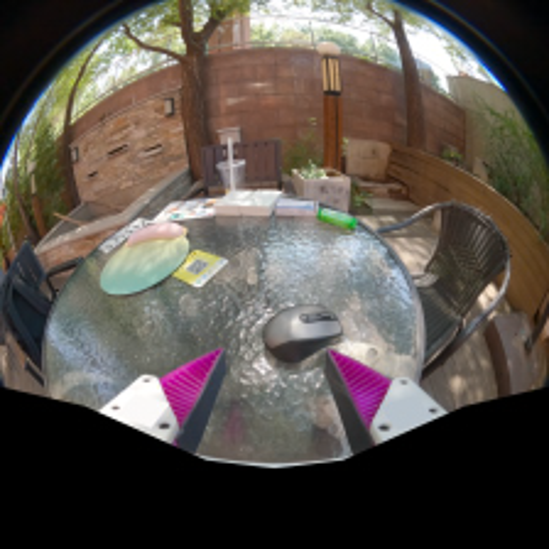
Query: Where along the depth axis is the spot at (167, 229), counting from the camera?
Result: Around 44.8 centimeters
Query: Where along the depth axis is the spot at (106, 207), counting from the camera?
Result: Around 292.9 centimeters
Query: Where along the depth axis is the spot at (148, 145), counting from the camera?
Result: Around 244.2 centimeters
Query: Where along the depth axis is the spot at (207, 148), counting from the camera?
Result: Around 107.2 centimeters
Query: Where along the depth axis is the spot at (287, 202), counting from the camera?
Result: Around 53.2 centimeters
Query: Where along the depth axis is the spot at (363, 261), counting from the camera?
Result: Around 35.9 centimeters
